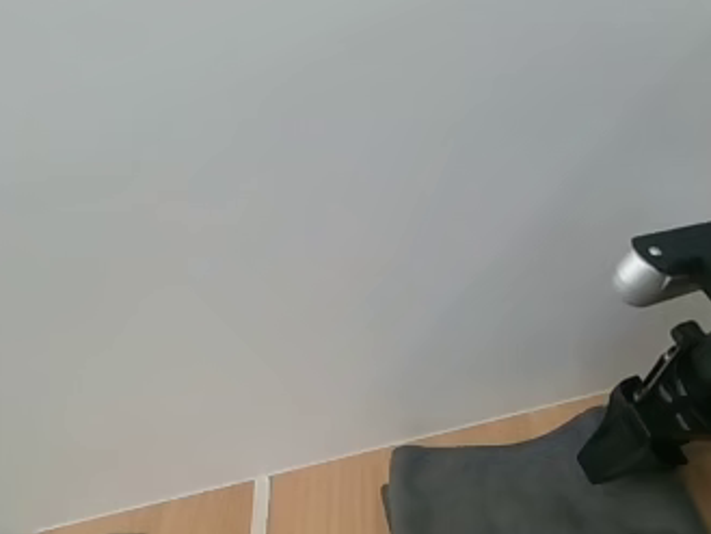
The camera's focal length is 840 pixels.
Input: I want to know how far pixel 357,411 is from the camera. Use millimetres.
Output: ~596 mm
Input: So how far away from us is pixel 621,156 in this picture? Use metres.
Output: ~0.495 m
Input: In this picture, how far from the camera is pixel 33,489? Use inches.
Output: ~24.7 in
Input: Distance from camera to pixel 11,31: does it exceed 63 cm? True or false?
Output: false
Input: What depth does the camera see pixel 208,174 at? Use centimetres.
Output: ~49.9 cm
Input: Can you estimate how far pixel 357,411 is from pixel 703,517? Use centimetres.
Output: ~24.6 cm
